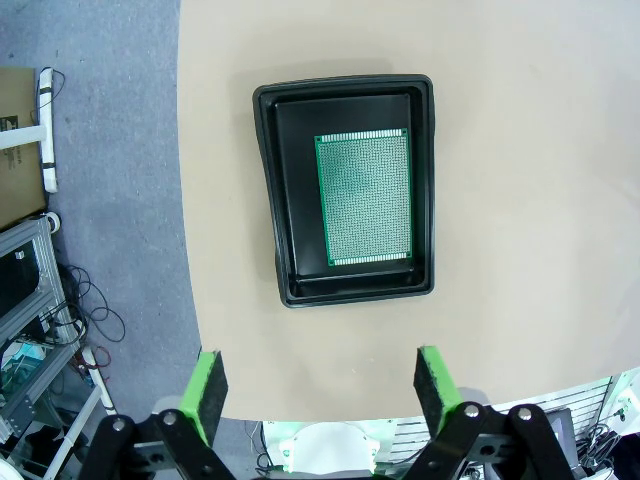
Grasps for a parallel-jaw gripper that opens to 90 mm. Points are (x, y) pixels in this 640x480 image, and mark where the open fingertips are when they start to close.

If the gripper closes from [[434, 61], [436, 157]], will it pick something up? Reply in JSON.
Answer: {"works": false, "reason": "slips"}

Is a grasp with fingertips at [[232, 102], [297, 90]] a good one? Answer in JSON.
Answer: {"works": false, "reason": "finger_hits_object"}

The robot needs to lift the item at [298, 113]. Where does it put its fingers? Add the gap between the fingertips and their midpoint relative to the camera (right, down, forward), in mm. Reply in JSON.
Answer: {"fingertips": [[399, 188], [436, 186]], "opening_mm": 34, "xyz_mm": [86, -50, 304]}

